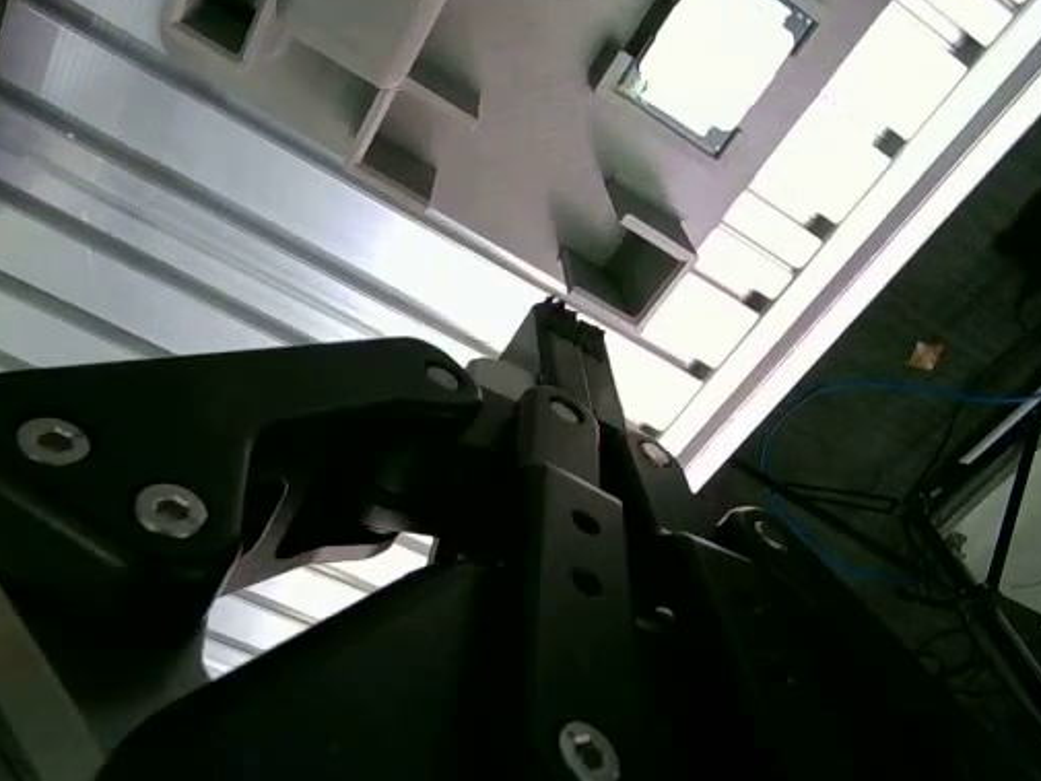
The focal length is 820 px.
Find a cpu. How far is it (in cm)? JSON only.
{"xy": [712, 54], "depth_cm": 28.0}
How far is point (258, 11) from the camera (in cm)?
25.4
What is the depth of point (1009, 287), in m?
1.221
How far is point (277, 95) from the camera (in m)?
0.303
